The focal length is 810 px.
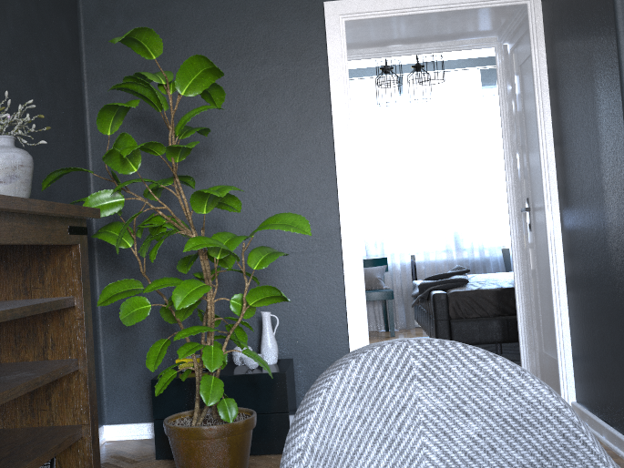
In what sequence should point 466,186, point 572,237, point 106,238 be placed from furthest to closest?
point 466,186 > point 572,237 > point 106,238

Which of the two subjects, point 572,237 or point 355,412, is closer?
point 355,412

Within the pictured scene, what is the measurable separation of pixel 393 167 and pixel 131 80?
5767mm

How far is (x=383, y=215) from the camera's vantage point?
886 centimetres

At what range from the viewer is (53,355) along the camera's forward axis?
2990 millimetres

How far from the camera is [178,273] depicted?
4.38 meters

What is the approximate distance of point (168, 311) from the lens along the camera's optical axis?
362cm

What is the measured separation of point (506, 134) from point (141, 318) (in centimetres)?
289

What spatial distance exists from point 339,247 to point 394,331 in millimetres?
4513

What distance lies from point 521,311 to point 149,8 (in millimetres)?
2937

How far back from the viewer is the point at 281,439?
381cm

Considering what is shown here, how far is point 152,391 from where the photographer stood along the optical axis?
384cm

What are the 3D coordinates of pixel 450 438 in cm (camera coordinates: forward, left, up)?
(123, -21, -31)

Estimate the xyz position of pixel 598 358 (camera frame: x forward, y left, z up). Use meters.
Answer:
(3.77, -1.31, -0.57)

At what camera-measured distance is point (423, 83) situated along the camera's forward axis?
754 cm

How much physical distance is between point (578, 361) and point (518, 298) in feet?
3.68

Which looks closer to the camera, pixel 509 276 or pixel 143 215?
pixel 143 215

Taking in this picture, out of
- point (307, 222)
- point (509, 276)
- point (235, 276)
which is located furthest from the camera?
point (509, 276)

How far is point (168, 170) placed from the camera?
4.39 metres

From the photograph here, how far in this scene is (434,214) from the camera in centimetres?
880

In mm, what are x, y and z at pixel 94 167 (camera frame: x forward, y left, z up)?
(4410, 1203, 365)

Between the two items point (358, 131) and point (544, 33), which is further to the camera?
point (358, 131)

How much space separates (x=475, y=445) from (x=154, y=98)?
7.99 ft
